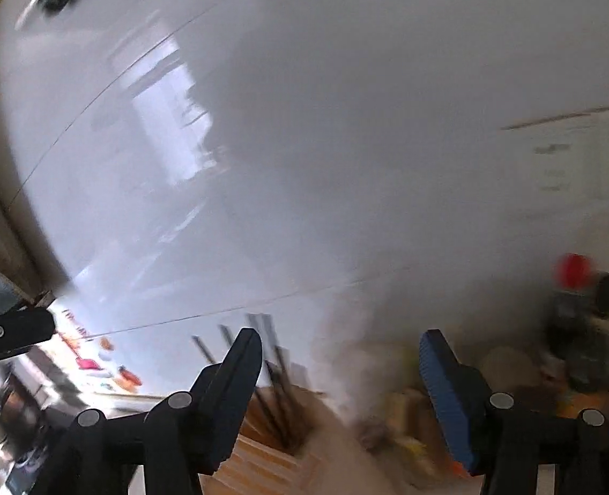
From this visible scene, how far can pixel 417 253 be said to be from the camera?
11.12 inches

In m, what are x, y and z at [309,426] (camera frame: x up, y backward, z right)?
(-0.139, -0.234, 0.000)

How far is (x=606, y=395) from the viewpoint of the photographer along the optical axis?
0.16m

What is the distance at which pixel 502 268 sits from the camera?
0.27 meters

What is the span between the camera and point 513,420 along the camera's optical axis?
0.197 feet

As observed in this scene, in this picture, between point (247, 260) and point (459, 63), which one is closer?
point (459, 63)

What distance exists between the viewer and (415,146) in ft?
0.77

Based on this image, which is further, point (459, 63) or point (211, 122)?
point (211, 122)

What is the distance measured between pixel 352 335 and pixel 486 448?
11.65 inches

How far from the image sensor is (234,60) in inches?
8.98

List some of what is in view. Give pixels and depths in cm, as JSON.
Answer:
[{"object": "holder", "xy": [283, 455], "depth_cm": 21.1}]

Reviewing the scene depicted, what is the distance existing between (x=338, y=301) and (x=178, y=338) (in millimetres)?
246

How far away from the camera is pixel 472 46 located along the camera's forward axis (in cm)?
18.4

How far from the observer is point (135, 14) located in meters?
0.21

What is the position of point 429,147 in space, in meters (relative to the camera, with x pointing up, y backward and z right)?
(0.077, -0.233, 0.094)

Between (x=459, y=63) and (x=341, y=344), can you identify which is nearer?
(x=459, y=63)

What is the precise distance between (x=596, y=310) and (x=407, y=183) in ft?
0.65

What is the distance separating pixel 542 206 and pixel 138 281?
45.3 cm
